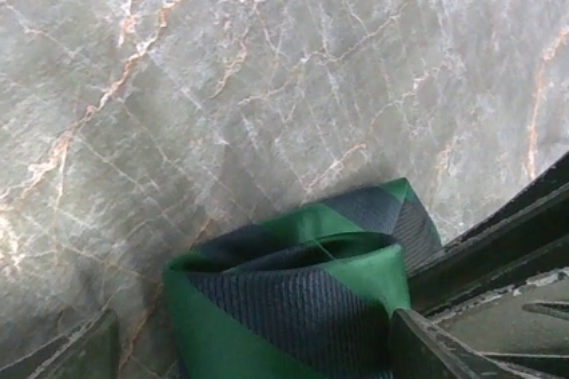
Prompt: Measure the sideways offset of the dark green-and-navy plaid fabric necktie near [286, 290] from the jaws. [m] Tell me briefly.
Response: Looks like 0.008 metres to the right.

